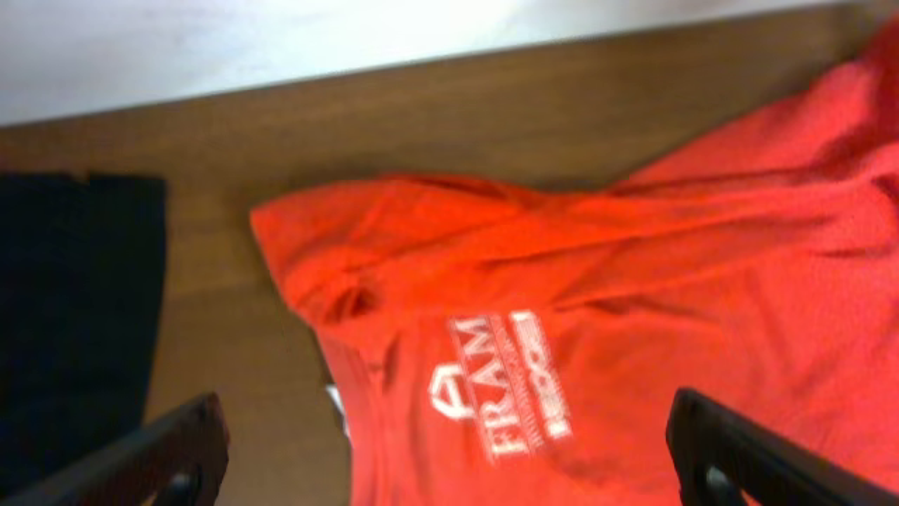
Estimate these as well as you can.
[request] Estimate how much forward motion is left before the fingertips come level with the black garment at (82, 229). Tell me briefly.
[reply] Looks like 22.4 centimeters.
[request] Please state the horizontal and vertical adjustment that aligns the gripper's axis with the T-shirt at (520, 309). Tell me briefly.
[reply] It's 5.1 centimeters right and 11.1 centimeters down.
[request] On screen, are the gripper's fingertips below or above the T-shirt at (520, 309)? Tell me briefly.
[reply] The gripper's fingertips appear below the T-shirt at (520, 309) in the frame.
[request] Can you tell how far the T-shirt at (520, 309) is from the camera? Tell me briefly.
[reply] Around 33.3 centimeters.
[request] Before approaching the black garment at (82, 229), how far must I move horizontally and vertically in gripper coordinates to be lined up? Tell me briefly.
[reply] You'd move 26.2 centimeters left and 5.4 centimeters down.
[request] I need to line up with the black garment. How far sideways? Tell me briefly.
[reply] Best guess: 26.2 centimeters left.
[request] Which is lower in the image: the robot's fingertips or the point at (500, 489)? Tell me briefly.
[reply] The point at (500, 489) is lower in the image.
